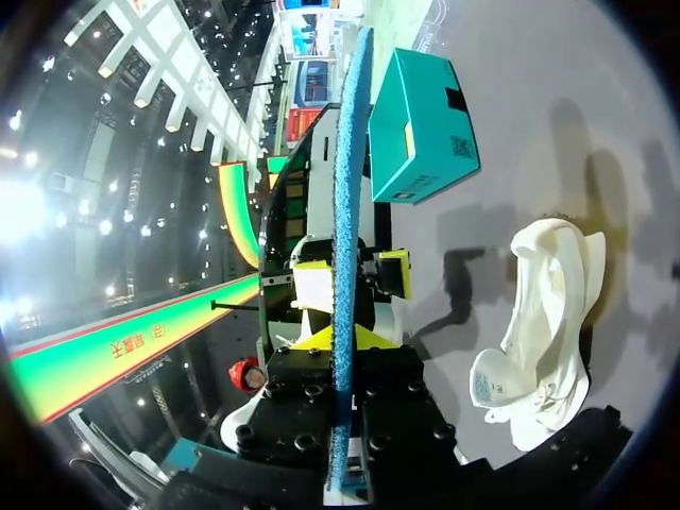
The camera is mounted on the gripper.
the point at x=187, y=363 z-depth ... 15.3 feet
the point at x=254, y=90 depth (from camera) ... 20.2 feet
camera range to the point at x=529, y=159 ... 0.7 feet
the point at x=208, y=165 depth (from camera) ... 19.6 feet
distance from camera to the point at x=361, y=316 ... 0.7 feet
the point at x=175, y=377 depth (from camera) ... 13.3 feet
